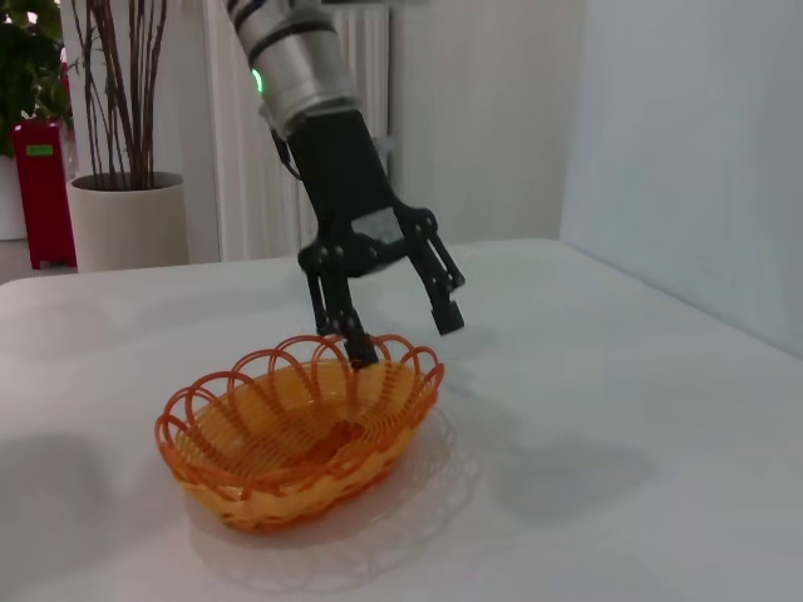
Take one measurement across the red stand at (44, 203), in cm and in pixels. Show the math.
Physical span ≈ 53.0 cm
Edges: (34, 118), (52, 265)
Span in pixels = √((52 - 34)² + (265 - 118)²) = 148 px
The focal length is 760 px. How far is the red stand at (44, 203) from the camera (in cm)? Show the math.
Depth = focal length · physical span / span in pixels = 760 · 53.0 / 148 = 272.2 cm
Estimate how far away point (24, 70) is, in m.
2.615
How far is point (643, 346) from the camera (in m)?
0.598
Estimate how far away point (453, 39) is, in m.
1.631
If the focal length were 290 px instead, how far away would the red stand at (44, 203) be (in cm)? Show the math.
Depth = focal length · physical span / span in pixels = 290 · 53.0 / 148 = 103.9 cm
